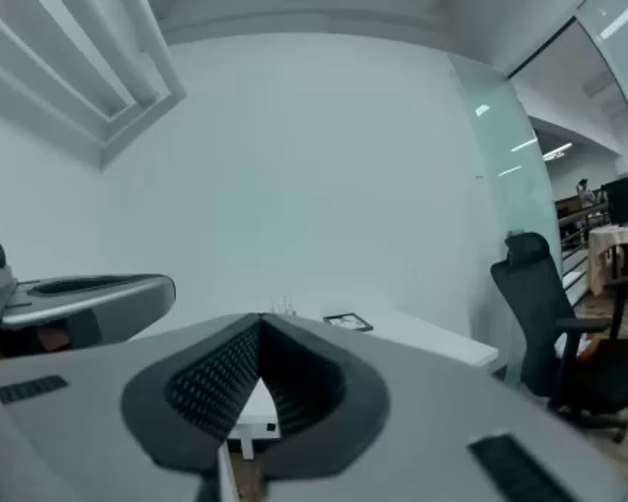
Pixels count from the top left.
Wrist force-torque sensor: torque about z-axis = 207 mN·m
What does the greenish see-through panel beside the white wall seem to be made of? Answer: Glass, possibly frosted
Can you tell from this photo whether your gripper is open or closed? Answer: No, the fingertips can't be made out clearly enough in this view to say whether it is open or closed.
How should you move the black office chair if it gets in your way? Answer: Push it slowly and steadily by its frame, since it could roll or swivel.
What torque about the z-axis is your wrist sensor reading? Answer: 207 mN·m
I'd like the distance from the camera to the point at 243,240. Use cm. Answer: about 93.6 cm
